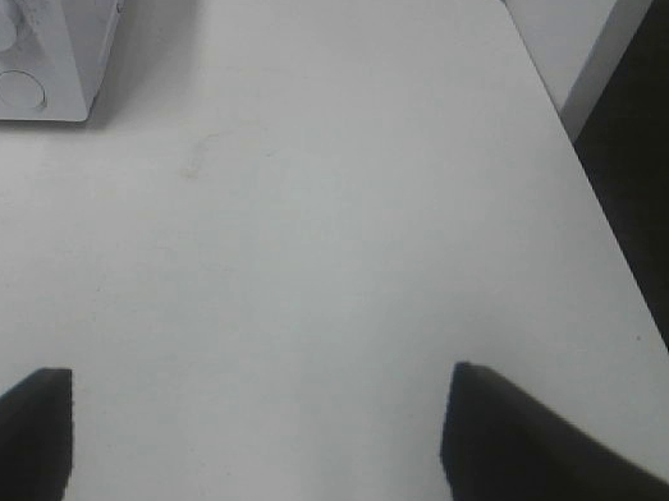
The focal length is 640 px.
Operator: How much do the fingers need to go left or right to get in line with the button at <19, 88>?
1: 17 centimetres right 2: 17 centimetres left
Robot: 2
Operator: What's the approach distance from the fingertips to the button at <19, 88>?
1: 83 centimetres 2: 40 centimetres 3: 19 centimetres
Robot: 2
